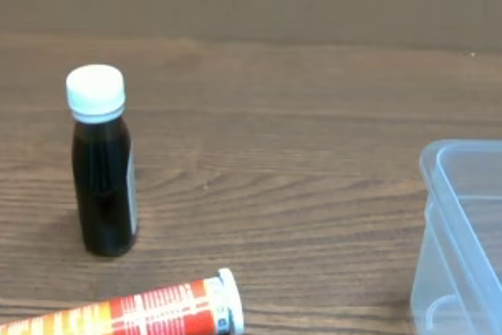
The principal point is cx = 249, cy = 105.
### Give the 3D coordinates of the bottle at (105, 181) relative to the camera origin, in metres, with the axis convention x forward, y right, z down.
0.298, -0.080, 0.041

